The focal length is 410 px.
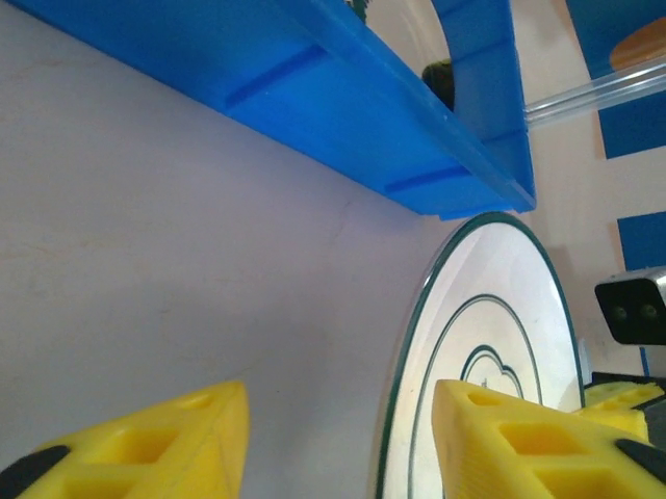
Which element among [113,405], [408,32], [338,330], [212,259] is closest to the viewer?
[113,405]

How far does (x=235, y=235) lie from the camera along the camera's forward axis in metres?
0.213

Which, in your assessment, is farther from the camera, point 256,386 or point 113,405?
point 256,386

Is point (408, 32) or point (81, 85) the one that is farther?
point (408, 32)

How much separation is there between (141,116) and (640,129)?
2.683 feet

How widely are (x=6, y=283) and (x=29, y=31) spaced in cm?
9.5

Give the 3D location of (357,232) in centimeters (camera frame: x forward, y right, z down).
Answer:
(30.0, 1.7, -1.2)

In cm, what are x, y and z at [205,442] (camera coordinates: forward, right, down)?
(6.7, -2.1, 3.2)

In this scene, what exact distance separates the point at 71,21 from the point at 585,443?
20.3 cm

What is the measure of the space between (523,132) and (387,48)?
236 millimetres

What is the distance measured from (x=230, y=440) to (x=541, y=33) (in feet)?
2.375

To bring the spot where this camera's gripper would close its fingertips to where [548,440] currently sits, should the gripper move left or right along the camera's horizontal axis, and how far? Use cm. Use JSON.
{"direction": "right", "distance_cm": 3.6}

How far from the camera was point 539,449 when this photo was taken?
71 millimetres

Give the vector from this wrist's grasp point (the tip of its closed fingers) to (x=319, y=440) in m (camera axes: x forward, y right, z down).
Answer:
(0.144, -0.009, 0.077)

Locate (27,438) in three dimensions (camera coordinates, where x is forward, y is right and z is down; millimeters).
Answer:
(134, -101, 63)

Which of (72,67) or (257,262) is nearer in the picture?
(72,67)

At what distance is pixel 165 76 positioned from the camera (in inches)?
7.34

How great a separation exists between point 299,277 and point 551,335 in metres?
0.137

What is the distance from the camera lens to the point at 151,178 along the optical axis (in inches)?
7.14

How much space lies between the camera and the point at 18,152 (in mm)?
144

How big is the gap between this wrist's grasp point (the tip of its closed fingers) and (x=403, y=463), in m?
0.021

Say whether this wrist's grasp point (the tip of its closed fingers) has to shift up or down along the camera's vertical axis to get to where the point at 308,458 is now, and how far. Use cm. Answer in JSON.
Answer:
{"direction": "down", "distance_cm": 8.4}

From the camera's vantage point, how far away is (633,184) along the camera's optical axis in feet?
2.276

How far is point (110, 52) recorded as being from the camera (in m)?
0.171

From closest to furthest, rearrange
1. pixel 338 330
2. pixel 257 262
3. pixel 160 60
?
pixel 160 60 → pixel 257 262 → pixel 338 330

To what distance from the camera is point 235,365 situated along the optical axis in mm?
200

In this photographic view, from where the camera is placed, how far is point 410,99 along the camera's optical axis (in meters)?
0.185
